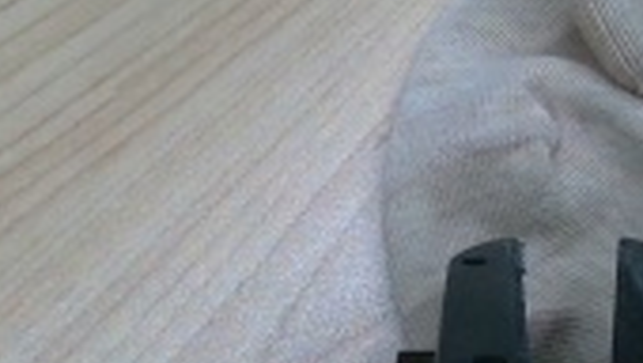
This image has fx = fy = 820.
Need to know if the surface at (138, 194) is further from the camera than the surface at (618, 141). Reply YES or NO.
YES
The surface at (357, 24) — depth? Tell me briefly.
The camera is 147 millimeters from the surface at (357, 24).
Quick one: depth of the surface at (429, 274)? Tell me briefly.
Approximately 110 millimeters.
